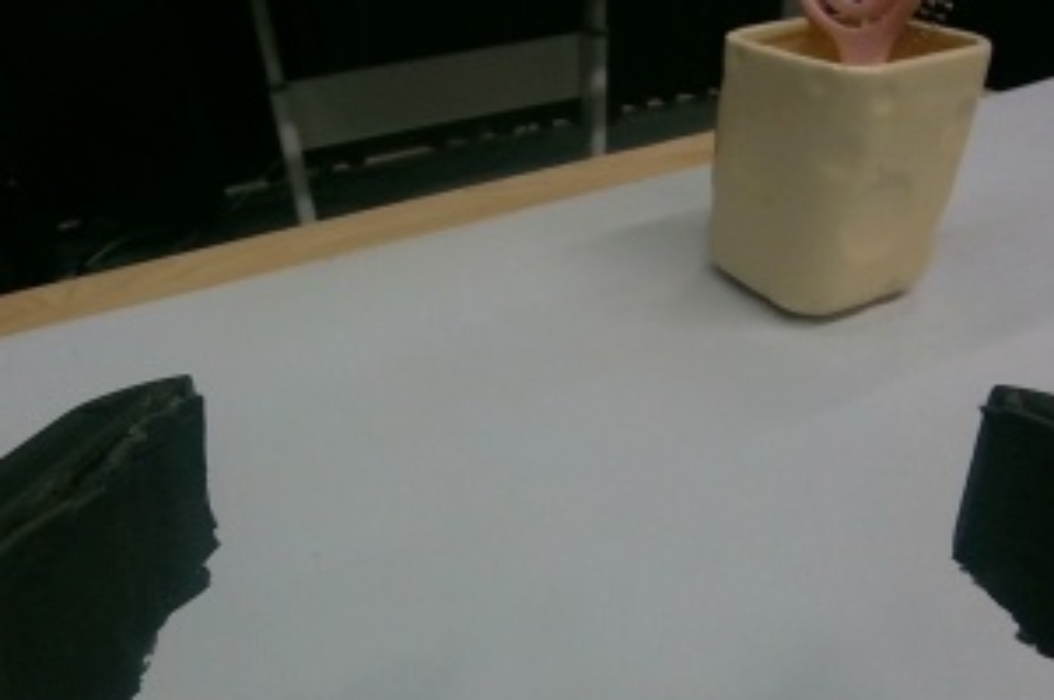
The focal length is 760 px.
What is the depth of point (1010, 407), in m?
0.08
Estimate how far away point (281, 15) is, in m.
1.55
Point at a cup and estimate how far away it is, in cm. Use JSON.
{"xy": [842, 134], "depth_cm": 28.3}
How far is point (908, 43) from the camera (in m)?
0.32
